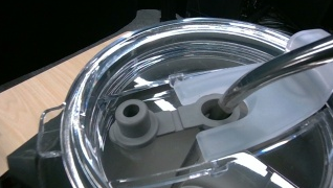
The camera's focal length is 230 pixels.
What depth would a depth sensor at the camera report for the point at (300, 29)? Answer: Estimated at 1.69 metres.
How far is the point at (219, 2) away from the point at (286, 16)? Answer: My estimate is 0.67 metres.
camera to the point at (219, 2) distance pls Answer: Its depth is about 1.51 metres.
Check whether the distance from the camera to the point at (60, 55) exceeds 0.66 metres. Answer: Yes
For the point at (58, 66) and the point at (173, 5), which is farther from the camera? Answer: The point at (173, 5) is farther.
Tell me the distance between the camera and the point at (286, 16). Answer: About 1.78 metres.
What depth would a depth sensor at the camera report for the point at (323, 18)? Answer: Depth: 1.52 metres.
